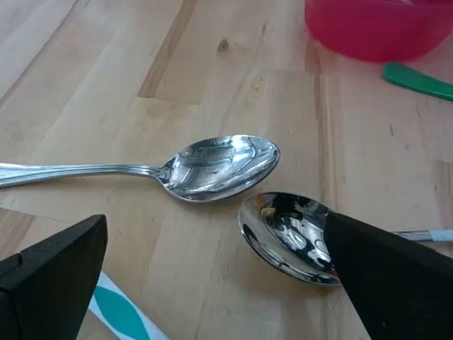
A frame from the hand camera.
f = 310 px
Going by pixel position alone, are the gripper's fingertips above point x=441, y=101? no
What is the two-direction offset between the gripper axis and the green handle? 152 mm to the right; 40 mm up
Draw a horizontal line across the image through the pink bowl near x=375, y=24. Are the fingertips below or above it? below
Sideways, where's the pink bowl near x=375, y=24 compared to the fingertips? 108 mm to the right
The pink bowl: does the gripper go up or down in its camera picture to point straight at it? up
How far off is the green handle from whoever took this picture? approx. 198 mm
